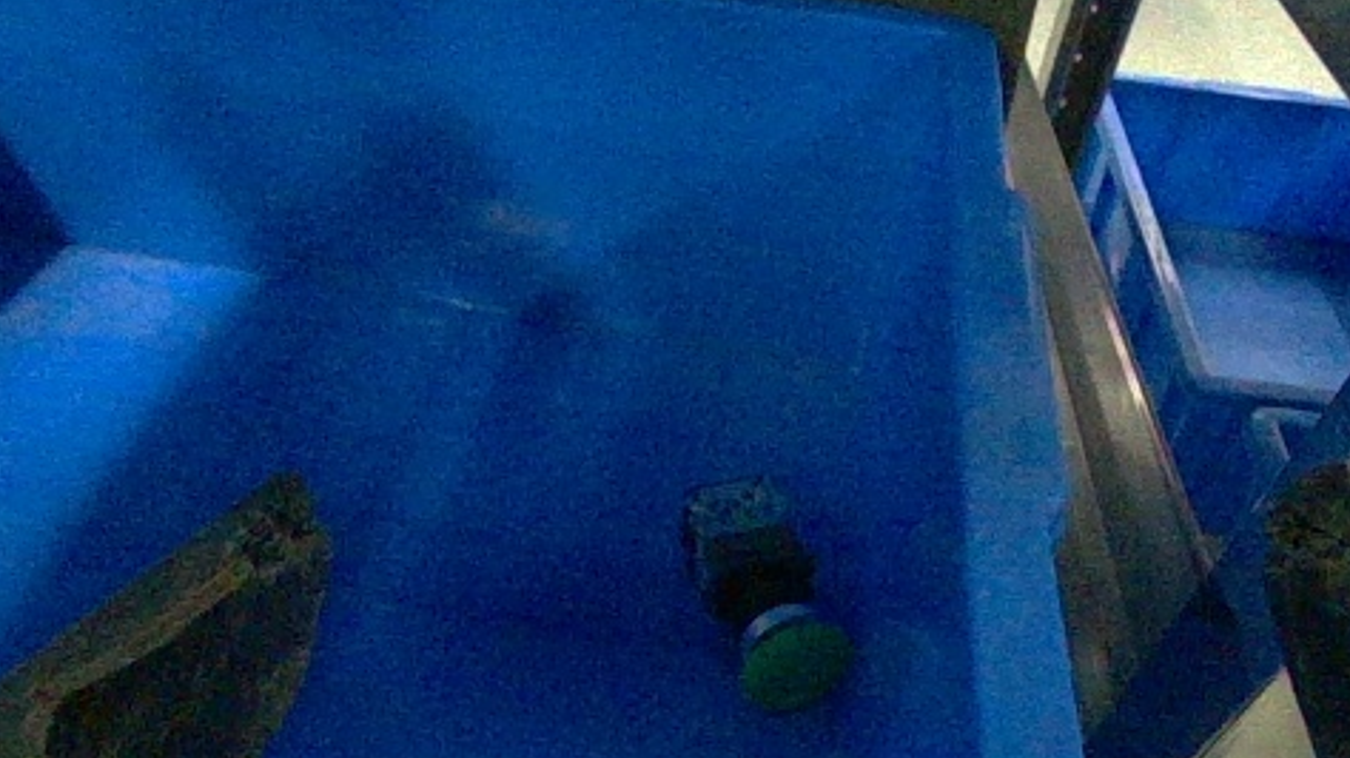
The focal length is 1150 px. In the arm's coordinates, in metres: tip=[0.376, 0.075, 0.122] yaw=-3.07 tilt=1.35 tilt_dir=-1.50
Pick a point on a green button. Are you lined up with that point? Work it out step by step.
Green button: pixel (793, 651)
Spot straight below the gripper: below the image
Gap right in the image ≈ 0.025 m
Gap up in the image ≈ 0.120 m
Image right, in the arm's axes = (cos(yaw), sin(yaw)) = (cos(-3.07), sin(-3.07)) = (-0.997, -0.072)
Image up, in the arm's axes = (-sin(yaw), cos(yaw)) = (0.072, -0.997)
Move = gap right · image right + gap up · image up = 0.025 · (-0.997, -0.072) + 0.120 · (0.072, -0.997) = (-0.016, -0.121) m
Target = tip + move = (0.376, 0.075) + (-0.016, -0.121) = (0.360, -0.046) m
Distance to move = √((-0.016)² + (-0.121)²) = 0.122 m
Lined up (within 0.02 m)? 0.122 ≥ 0.02, so no
